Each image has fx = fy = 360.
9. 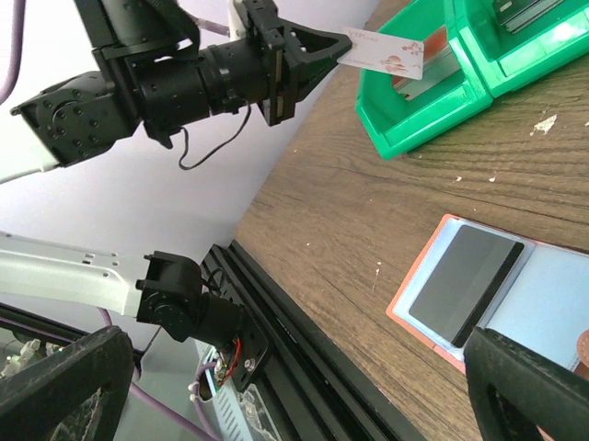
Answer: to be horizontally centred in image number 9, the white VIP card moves left.
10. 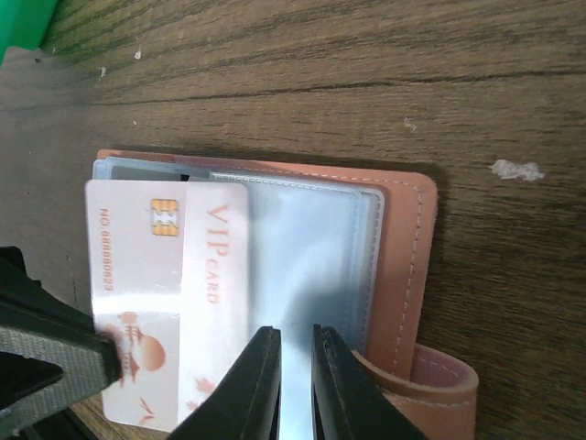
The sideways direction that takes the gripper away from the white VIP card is right.
